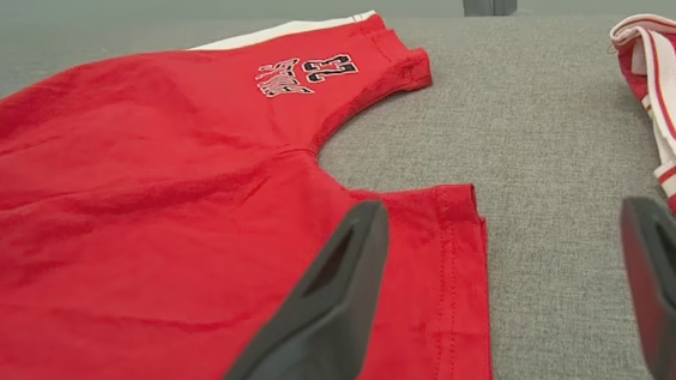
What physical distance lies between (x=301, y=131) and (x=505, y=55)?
0.133 m

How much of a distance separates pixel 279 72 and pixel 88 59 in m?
0.172

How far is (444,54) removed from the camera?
362 mm

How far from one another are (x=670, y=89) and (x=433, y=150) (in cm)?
11.3

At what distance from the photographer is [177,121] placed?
1.125ft

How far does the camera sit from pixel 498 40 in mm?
372

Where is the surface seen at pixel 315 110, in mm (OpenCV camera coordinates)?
(-11, -41, 318)

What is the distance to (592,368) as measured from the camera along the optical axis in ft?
0.595

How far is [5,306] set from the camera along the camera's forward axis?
26.5 centimetres

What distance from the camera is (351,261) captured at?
3.75 inches

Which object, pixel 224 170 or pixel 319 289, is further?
pixel 224 170

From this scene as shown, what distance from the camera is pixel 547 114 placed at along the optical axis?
0.284 meters

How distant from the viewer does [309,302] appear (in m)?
0.088

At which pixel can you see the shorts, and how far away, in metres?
[74, 257], 0.277 metres

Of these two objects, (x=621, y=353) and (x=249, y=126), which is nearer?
(x=621, y=353)

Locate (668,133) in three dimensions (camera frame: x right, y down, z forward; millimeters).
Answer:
(137, -23, 226)

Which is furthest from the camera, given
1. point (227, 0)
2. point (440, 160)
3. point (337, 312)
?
point (227, 0)

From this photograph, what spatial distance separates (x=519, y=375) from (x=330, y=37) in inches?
10.69
